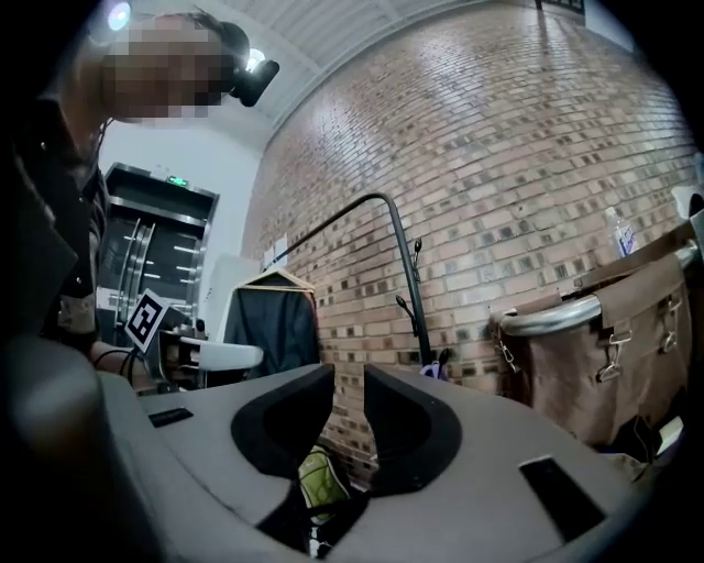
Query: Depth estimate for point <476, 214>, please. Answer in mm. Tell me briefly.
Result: I'd estimate 520 mm.
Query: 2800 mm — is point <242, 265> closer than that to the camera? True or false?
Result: True.
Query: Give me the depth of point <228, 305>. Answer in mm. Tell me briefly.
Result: Roughly 843 mm from the viewpoint.
